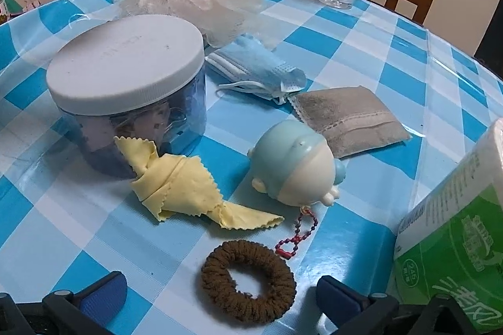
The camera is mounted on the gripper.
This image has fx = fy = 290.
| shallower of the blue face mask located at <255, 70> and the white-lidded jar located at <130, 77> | white-lidded jar |
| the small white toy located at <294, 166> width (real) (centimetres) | 5.1 |
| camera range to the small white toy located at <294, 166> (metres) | 0.146 |
